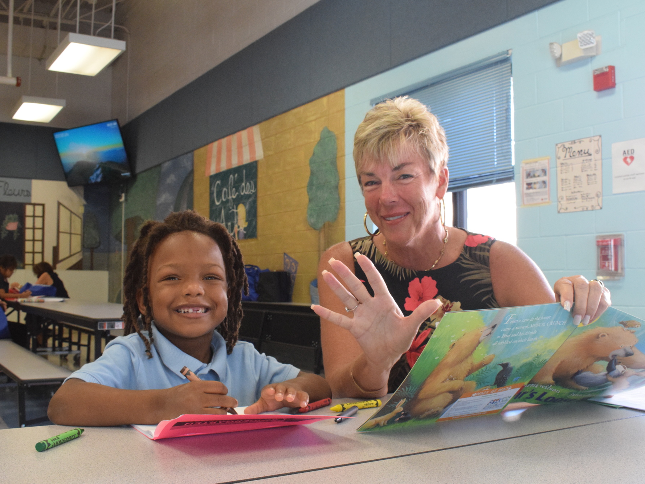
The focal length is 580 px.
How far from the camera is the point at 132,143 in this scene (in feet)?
28.8

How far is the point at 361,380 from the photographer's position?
113cm

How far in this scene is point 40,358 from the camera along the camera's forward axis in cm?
386

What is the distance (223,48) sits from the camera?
6.44 meters

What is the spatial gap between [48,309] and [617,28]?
453cm

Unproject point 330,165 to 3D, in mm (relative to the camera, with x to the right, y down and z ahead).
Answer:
(65, -630, 4751)

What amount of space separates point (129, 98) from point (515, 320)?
9.16 metres

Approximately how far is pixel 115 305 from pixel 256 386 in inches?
190

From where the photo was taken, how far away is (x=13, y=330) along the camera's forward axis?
5.86 m

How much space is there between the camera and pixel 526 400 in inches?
42.1

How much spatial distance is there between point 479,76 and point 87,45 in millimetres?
3906

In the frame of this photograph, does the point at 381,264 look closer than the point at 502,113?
Yes

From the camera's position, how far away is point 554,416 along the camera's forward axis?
3.34ft

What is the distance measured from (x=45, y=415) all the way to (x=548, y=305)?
3658mm

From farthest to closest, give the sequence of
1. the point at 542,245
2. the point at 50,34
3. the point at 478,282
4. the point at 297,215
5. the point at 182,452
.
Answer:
the point at 50,34
the point at 297,215
the point at 542,245
the point at 478,282
the point at 182,452

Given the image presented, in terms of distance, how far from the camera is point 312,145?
16.3 ft

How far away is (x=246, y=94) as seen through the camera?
19.6ft

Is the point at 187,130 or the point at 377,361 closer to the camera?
the point at 377,361

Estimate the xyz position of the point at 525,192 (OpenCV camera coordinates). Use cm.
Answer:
(112, -27, 320)

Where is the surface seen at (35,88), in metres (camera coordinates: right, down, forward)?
(-4.58, -2.45, 9.15)

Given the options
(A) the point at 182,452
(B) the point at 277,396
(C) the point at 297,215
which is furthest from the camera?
(C) the point at 297,215

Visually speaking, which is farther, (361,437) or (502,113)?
(502,113)

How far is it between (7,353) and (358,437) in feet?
12.9
